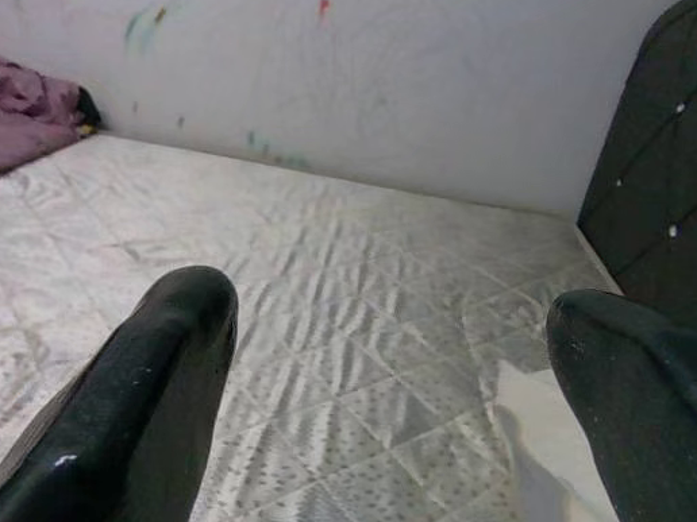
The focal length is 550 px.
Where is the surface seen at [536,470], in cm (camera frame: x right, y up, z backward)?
(18.1, -20.1, -51.2)

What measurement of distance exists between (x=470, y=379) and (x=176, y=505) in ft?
2.369

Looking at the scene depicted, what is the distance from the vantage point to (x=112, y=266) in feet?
2.886

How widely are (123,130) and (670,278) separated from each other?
51.60 inches

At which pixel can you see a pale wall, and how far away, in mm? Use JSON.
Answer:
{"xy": [373, 60], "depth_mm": 1294}

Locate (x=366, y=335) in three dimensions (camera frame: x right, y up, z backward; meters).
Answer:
(0.027, -0.112, -0.814)

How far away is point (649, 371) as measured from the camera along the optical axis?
0.071 metres

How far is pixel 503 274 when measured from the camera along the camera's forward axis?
105.4 centimetres

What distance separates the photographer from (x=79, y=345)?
0.699 m

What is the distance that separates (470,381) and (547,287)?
0.365m

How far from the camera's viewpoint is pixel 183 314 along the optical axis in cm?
8.1

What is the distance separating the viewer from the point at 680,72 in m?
0.991

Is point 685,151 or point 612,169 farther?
point 612,169

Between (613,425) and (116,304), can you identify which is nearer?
(613,425)

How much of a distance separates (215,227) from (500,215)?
68.7 centimetres

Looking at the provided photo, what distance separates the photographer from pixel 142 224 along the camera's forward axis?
3.347 ft

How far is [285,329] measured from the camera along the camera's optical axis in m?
0.796

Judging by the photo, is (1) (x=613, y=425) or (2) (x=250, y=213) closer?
(1) (x=613, y=425)
